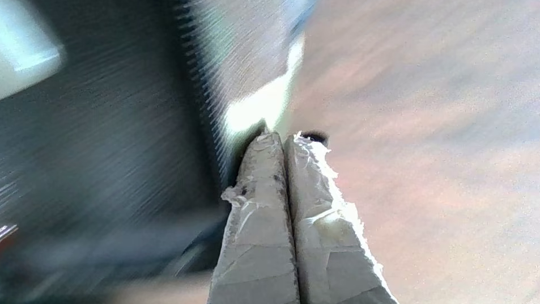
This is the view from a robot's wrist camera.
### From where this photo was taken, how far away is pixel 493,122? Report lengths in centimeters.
28.0 centimeters.

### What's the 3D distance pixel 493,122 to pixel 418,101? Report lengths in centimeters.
5.9 centimeters.

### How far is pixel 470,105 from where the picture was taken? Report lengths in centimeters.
27.2 centimeters.

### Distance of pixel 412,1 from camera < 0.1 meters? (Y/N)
N.

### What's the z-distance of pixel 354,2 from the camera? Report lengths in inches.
9.2 inches.

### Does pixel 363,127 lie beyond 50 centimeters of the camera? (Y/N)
N.

